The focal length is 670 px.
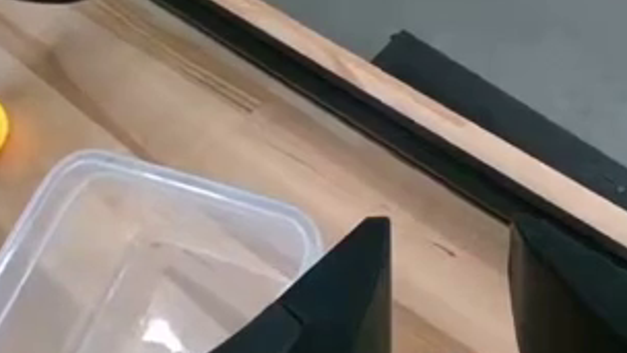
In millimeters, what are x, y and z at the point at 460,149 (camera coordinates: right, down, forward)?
(86, -16, 380)

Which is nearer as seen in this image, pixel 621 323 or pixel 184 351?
pixel 621 323

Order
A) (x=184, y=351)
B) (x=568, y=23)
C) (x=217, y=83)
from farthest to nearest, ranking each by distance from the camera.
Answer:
1. (x=568, y=23)
2. (x=217, y=83)
3. (x=184, y=351)

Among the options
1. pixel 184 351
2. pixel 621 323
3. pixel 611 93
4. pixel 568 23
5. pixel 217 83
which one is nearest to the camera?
pixel 621 323

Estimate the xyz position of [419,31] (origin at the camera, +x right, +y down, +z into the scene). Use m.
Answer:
(0.245, -0.331, 1.496)

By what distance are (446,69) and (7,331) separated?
0.59 metres

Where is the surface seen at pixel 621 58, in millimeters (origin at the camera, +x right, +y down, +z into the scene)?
(652, -248, 1335)

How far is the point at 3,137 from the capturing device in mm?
491

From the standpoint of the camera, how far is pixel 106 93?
0.49 metres

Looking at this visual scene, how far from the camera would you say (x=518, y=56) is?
1.40 metres

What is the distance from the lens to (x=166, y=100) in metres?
0.48

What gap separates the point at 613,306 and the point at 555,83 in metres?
1.38

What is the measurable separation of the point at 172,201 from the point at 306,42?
14.3 cm

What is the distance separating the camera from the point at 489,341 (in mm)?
350

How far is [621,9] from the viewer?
54.48 inches

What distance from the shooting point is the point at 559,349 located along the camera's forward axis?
0.262 feet

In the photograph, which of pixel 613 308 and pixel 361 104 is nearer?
pixel 613 308

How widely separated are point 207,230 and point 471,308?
6.22 inches

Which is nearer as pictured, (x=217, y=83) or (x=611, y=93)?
(x=217, y=83)

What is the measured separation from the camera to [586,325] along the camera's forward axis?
70 mm

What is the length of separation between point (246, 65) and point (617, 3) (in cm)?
120.9

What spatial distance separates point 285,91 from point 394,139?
8.9 centimetres

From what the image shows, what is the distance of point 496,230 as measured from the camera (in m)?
0.37
